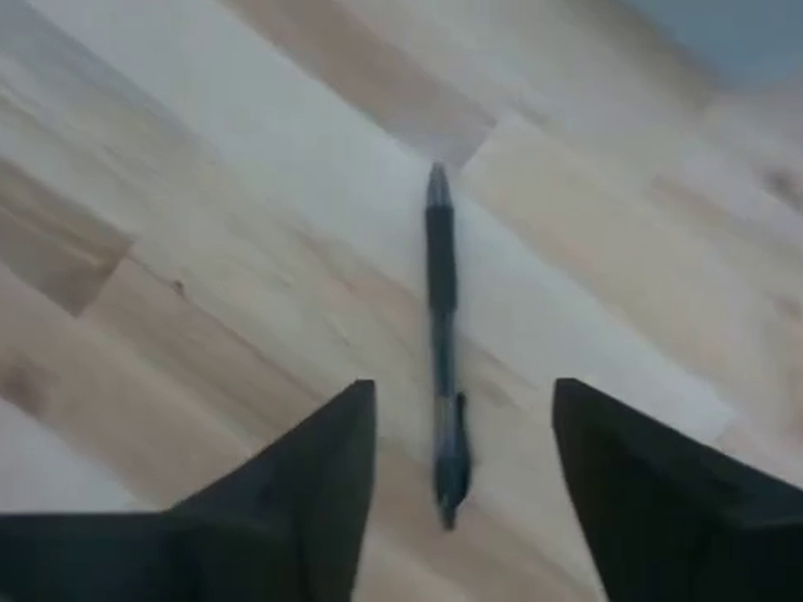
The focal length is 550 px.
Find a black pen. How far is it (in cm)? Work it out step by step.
Pixel: (445, 360)
Edges: (440, 164), (454, 525)
Size in pixels = √((454 - 440)² + (525 - 164)²) = 361 px
Real size ≈ 14.5 cm
Depth = focal length × real size / size in pixels = 550 × 14.5 / 361 = 22.1 cm
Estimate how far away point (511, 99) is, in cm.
21.0
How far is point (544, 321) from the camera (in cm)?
21.6
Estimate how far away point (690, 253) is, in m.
0.215
